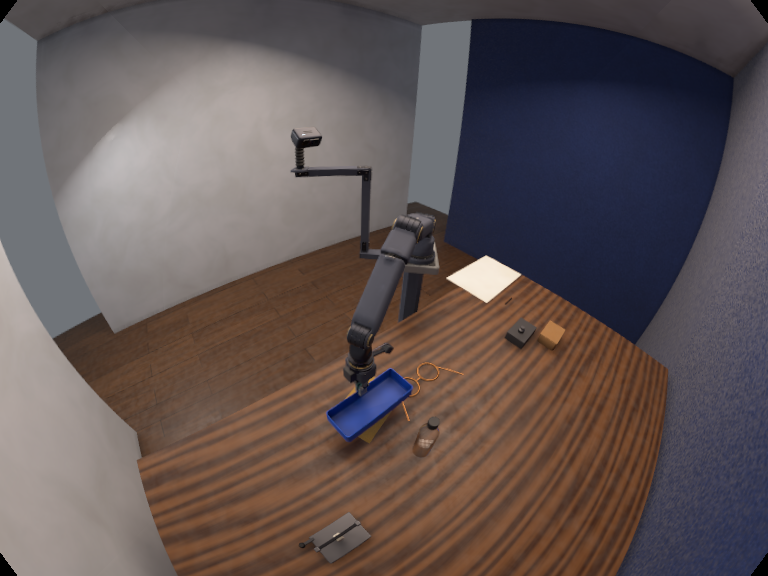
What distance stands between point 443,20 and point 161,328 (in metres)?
4.18

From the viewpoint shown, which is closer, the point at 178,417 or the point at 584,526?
the point at 584,526

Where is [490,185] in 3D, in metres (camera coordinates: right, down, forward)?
(1.104, -1.063, 2.639)

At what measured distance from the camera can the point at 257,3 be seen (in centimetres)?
126.1

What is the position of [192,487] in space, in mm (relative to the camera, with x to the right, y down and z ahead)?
(-551, 574, 529)

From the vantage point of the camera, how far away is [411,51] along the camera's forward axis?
2.43 m

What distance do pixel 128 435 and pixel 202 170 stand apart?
6.678 feet

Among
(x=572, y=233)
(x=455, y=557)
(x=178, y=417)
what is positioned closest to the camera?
(x=455, y=557)

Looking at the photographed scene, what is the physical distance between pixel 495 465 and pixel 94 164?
9.551ft

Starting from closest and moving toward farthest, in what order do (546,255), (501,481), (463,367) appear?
(501,481), (463,367), (546,255)

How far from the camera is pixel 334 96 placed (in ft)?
7.39

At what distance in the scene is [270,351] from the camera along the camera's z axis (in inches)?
74.65

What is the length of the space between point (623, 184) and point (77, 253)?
14.768ft

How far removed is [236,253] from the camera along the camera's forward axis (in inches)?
96.02

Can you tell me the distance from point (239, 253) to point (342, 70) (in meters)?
2.06

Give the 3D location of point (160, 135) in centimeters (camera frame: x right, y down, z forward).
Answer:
(-170.6, -116.4, 143.7)

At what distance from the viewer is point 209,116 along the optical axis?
1.64 meters

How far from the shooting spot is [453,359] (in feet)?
3.32

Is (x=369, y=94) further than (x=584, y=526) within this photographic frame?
Yes

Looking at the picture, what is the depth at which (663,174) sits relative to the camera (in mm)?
1279

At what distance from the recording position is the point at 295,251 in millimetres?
2913

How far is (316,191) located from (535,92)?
2.36 m

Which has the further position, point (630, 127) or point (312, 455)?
point (630, 127)
